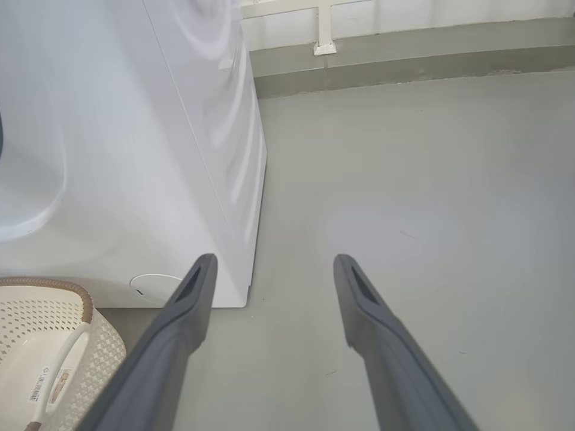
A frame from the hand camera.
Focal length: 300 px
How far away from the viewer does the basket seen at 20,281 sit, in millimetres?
384

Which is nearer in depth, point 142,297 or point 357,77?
point 142,297

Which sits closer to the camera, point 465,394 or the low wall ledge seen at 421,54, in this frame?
point 465,394

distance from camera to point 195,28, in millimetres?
296

